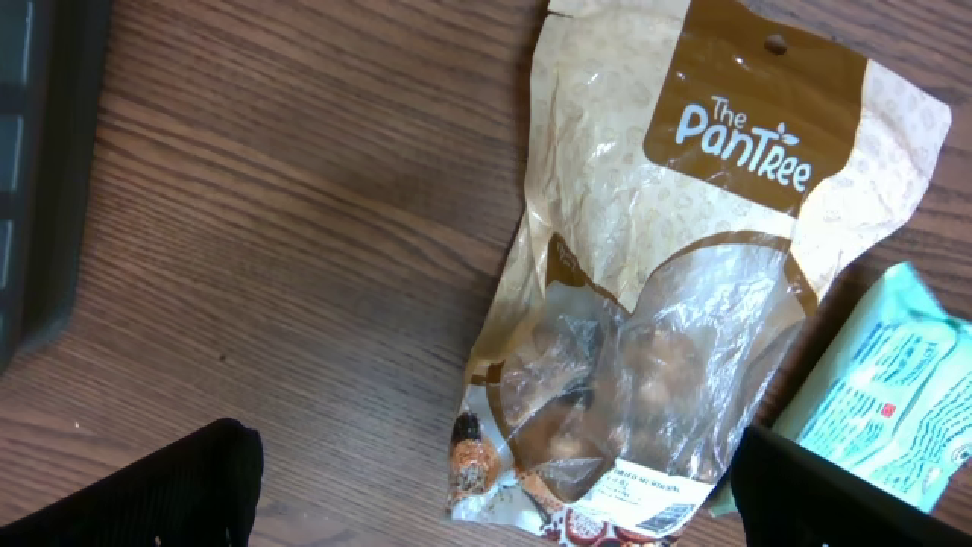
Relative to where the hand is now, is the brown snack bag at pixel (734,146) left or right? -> right
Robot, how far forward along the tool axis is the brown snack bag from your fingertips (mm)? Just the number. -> 90
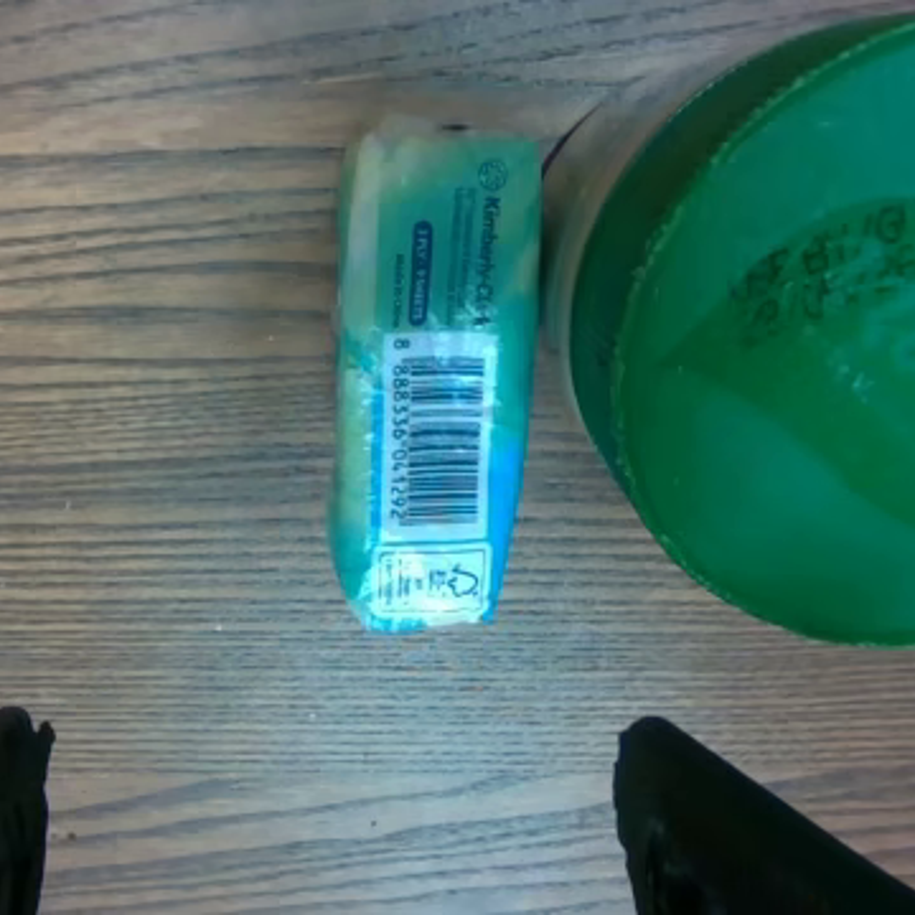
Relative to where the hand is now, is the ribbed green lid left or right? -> right
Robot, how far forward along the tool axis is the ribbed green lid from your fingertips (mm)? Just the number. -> 9
